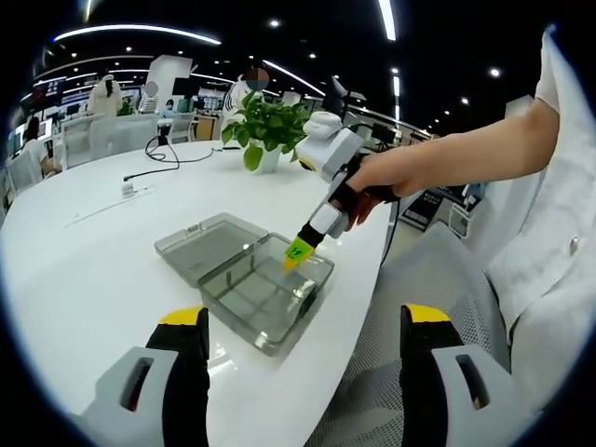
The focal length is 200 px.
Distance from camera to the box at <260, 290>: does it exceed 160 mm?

Yep

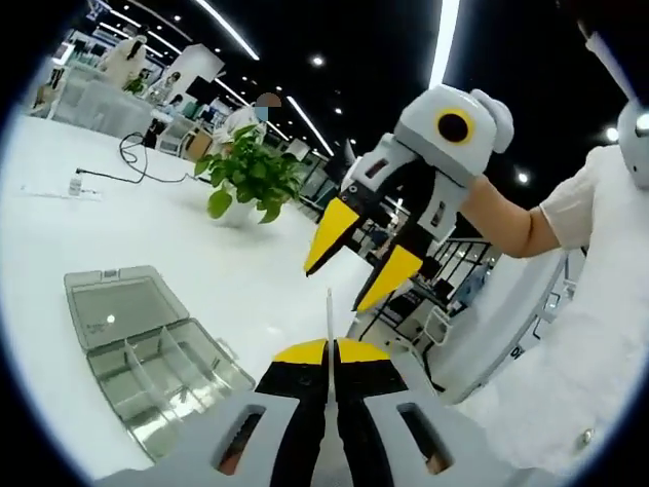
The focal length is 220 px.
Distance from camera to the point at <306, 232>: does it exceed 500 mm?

Yep

